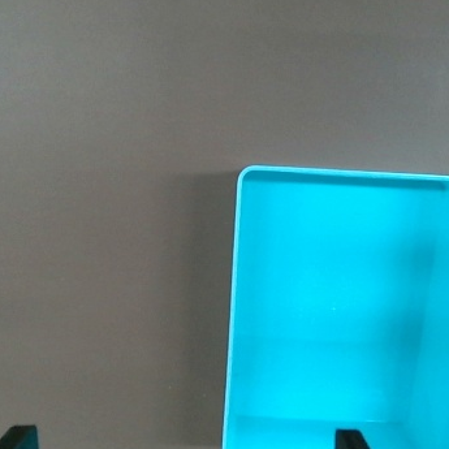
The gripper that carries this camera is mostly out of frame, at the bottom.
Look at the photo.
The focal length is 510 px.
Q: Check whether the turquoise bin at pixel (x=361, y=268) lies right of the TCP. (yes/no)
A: yes
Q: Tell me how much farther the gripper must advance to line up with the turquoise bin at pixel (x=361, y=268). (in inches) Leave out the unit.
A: 16.1
